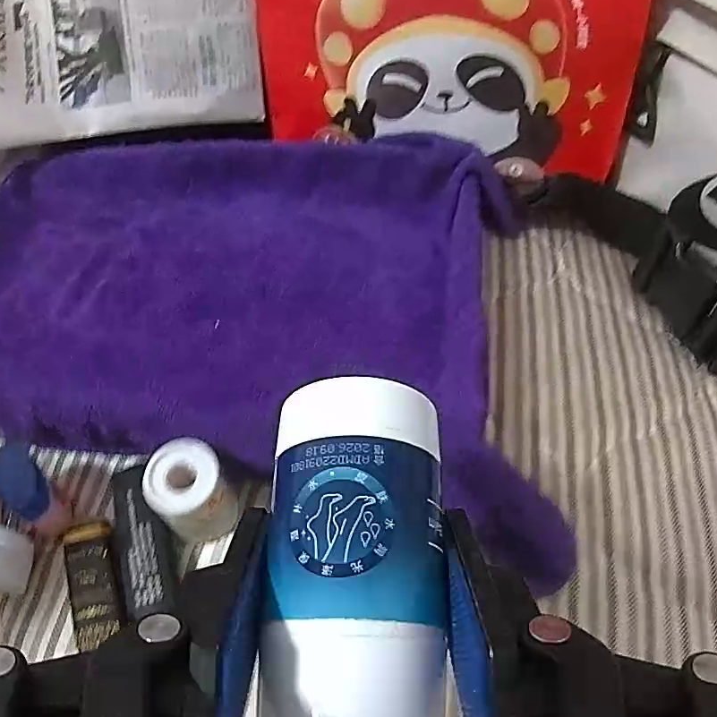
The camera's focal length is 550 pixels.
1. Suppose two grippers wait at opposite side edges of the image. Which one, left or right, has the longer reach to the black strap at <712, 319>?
left
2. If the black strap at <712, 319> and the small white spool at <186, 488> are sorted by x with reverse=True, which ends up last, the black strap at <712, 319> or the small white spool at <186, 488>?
the small white spool
